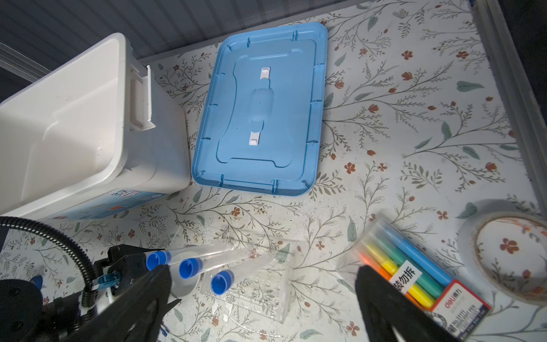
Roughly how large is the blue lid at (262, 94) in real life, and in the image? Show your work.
Real span ≈ 33.6 cm
Endpoints: (251, 191), (270, 28)
Span in pixels = √((270 - 251)² + (191 - 28)²) = 164 px
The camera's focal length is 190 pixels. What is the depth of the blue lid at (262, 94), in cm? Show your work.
Depth = focal length × real span / span in pixels = 190 × 33.6 / 164 = 38.9 cm
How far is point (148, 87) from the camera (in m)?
0.28
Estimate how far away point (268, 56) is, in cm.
41.5
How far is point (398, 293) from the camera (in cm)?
7.1
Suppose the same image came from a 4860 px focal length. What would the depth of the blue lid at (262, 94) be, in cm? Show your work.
Depth = focal length × real span / span in pixels = 4860 × 33.6 / 164 = 995.7 cm
